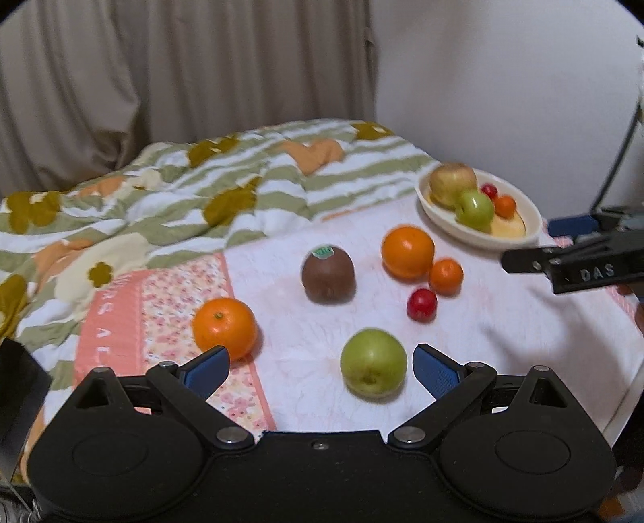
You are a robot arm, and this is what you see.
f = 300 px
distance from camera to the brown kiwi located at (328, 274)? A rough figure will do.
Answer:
Around 28 cm.
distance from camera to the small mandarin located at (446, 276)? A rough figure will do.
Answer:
Around 29 cm.
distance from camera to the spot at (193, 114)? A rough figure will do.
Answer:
Around 115 cm.
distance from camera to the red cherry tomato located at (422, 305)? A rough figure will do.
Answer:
Around 27 cm.
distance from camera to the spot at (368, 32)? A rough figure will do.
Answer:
Around 104 cm.
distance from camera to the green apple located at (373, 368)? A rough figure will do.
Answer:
Around 20 cm.
